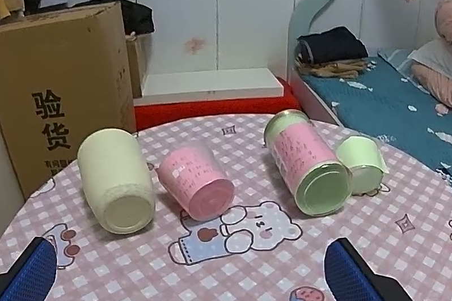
right or left: where does the cream cylinder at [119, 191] have to go to get to the small pink cup?

Right.

Keeping the camera still, which direction would the cardboard box at [138, 43] have to move to be centred left-to-right in the image? Answer left or right.

Right.

Does the small pink cup measure under 100 mm across? (Y/N)

Y.

